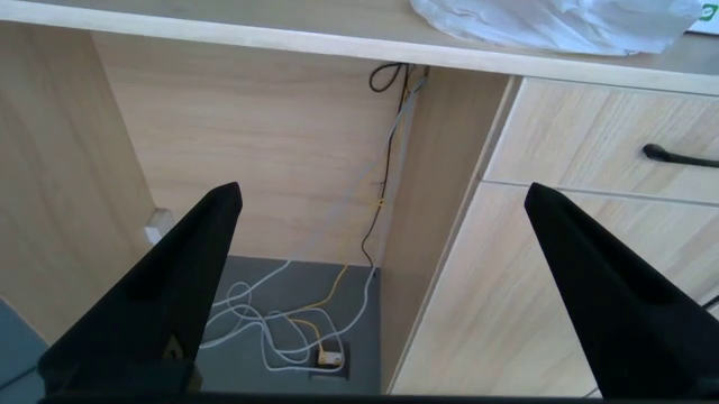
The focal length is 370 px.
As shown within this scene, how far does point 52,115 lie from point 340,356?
2.956 ft

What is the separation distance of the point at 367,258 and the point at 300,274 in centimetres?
23.2

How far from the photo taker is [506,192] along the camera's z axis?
0.474m

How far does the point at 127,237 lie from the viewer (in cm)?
102.0

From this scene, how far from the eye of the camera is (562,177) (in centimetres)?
45.8

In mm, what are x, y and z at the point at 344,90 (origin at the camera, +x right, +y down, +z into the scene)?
(-43, -282, 884)

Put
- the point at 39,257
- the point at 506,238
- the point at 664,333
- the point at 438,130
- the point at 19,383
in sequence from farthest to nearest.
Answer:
1. the point at 19,383
2. the point at 39,257
3. the point at 438,130
4. the point at 506,238
5. the point at 664,333

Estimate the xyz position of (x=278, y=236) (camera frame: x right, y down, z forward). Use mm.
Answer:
(-274, 87, 1219)

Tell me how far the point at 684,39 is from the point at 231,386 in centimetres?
116.4

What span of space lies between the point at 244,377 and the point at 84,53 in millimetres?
877

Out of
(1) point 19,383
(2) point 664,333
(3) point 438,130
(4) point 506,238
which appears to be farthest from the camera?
(1) point 19,383

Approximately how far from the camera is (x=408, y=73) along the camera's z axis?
839 mm

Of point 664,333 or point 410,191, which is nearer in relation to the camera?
point 664,333

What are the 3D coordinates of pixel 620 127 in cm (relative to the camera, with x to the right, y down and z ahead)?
(28.2, -9.1, 41.1)

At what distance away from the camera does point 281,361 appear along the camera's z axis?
3.513 feet

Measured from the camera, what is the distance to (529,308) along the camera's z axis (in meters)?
0.655

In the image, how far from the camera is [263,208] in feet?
3.721

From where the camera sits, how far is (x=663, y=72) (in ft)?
1.200

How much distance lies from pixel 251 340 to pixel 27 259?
22.61 inches

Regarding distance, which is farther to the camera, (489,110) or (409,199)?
(409,199)

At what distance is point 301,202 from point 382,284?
0.361 meters

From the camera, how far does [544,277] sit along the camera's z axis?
23.37 inches

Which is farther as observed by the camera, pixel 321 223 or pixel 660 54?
pixel 321 223
